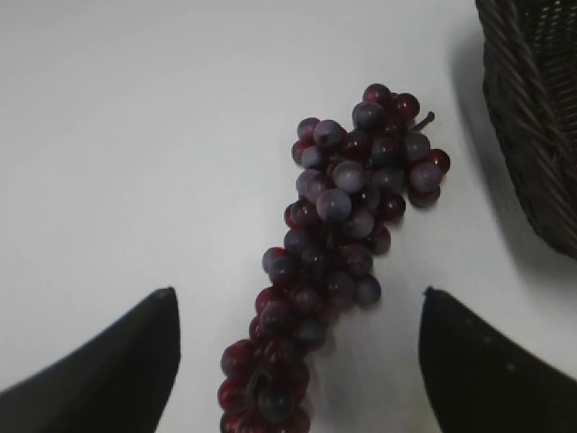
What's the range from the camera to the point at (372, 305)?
0.284 meters
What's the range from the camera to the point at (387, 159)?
0.271 meters
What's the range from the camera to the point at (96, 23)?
0.341 meters
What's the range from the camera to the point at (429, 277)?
0.287 meters
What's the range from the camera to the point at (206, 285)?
0.289 meters
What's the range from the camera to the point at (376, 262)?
0.290 meters
